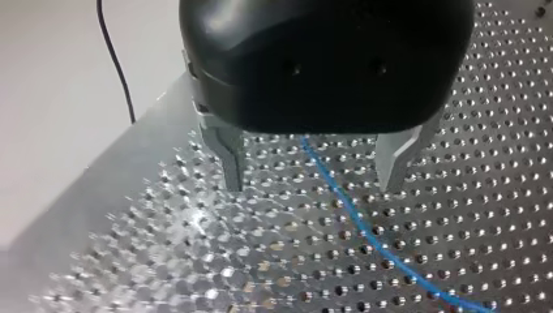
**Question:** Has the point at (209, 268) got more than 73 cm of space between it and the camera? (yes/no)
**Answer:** No

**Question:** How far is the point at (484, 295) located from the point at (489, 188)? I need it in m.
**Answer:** 0.094 m

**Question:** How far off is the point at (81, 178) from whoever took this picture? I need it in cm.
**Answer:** 34.1 cm

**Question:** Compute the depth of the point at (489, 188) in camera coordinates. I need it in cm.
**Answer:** 35.1 cm

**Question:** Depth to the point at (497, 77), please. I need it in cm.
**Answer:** 40.4 cm

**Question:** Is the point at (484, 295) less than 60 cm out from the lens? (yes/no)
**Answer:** Yes

